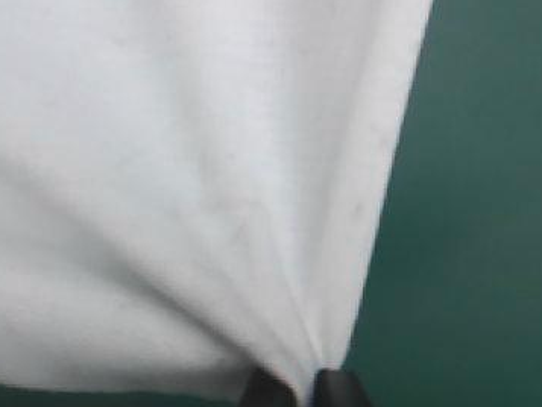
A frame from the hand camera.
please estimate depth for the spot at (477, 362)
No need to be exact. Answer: It's roughly 22 cm from the lens.
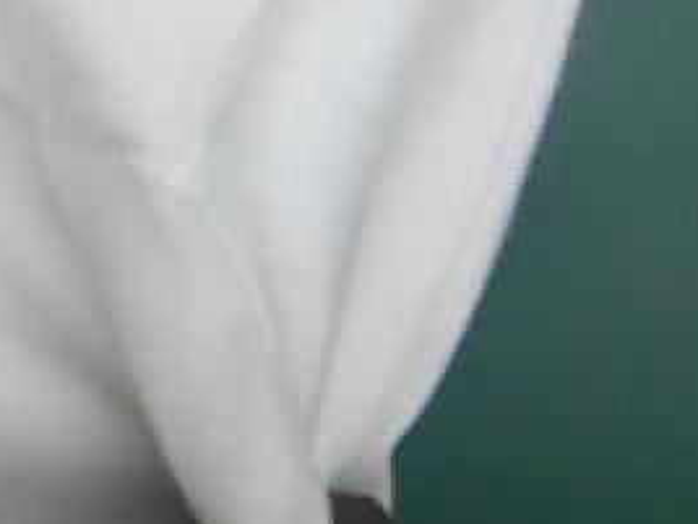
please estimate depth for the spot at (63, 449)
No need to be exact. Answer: It's roughly 14 cm from the lens.
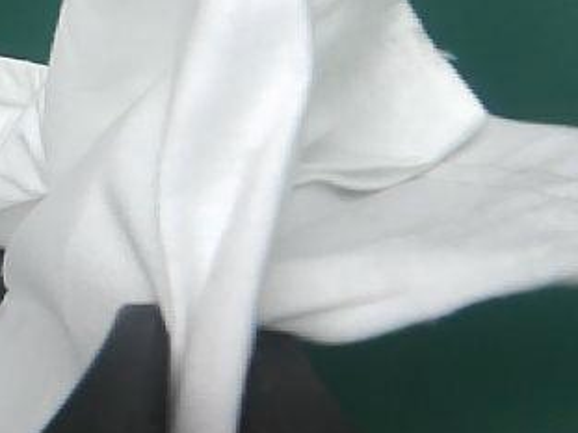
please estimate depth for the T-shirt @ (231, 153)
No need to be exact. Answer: It's roughly 11 cm from the lens.
